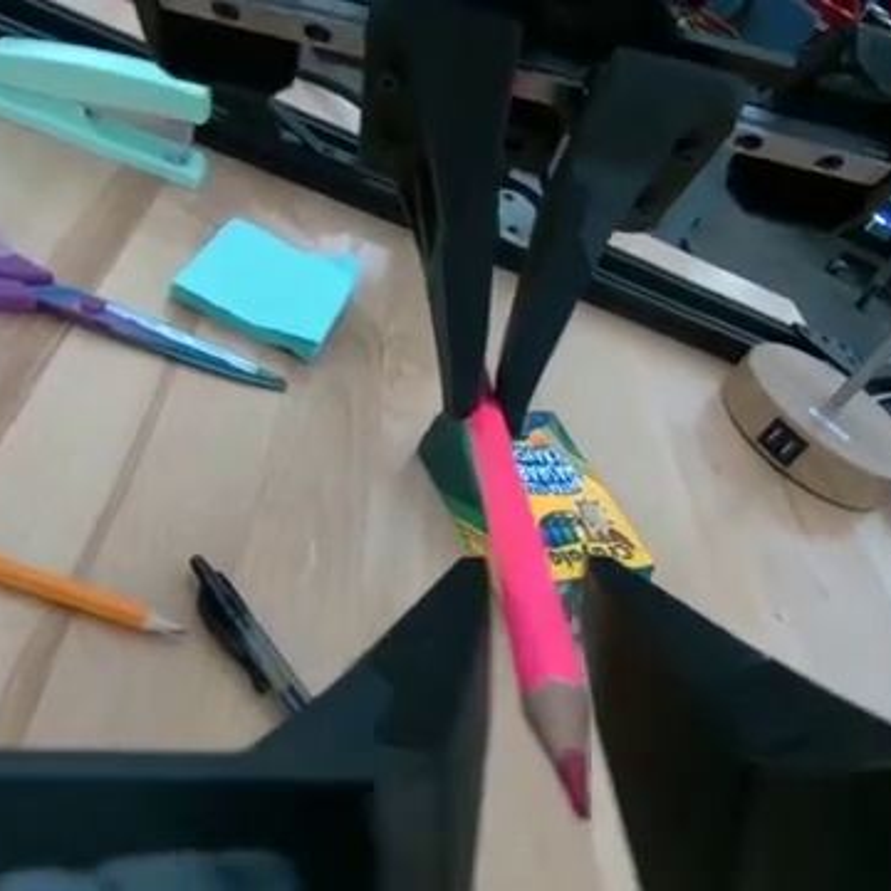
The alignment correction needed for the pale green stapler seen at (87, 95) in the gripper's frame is 21.1 cm left and 8.4 cm up.
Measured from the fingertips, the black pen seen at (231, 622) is 18.8 cm away.
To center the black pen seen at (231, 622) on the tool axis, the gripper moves 8.7 cm left and 9.4 cm down.
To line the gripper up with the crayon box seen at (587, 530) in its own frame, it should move 4.6 cm right and 10.1 cm down.
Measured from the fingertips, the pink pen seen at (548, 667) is 1.6 cm away.
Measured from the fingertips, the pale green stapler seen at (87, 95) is 43.8 cm away.
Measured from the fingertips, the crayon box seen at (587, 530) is 24.6 cm away.
